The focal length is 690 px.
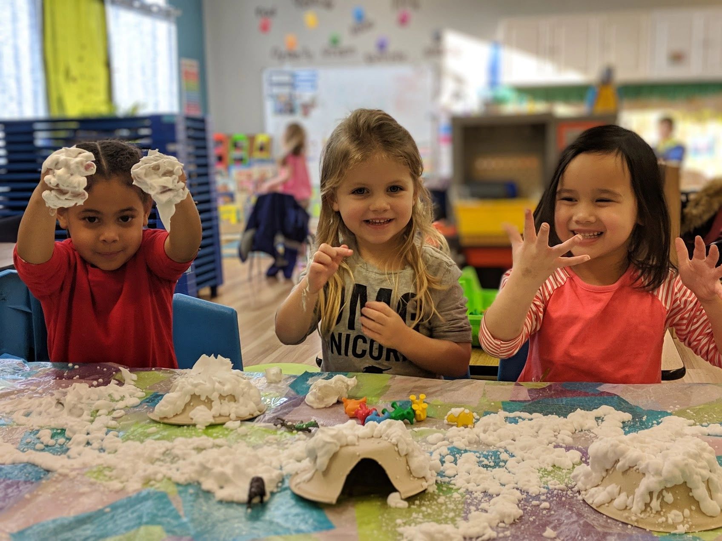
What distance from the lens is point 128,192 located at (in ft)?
3.44

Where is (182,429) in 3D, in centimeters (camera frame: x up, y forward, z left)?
(-18, 78, 20)

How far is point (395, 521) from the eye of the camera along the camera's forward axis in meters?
0.59

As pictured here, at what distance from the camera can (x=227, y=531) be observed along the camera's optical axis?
576 millimetres

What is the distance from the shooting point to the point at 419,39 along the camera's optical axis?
6156mm

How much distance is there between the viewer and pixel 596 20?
5785mm

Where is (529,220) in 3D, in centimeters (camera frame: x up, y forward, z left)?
(6, 87, -21)

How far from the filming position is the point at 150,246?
3.61ft

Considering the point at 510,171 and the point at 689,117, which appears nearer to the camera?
the point at 510,171

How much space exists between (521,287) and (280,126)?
18.9 feet

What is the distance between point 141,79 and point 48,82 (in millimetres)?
1035

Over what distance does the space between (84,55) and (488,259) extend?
11.2 ft

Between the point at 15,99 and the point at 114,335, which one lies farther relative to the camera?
the point at 15,99

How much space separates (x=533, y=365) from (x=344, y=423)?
0.43m

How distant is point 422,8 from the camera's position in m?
6.11

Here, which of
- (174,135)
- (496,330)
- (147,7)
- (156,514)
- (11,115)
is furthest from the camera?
(147,7)

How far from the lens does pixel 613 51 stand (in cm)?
582

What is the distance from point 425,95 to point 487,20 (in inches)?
32.5

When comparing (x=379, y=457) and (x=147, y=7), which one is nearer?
(x=379, y=457)

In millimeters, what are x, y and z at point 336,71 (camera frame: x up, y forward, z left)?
(1814, 6281, 227)

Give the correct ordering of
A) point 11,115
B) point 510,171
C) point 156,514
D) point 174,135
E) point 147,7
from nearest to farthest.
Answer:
point 156,514, point 174,135, point 510,171, point 11,115, point 147,7

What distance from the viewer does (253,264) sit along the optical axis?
1997mm

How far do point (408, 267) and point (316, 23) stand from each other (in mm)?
5624
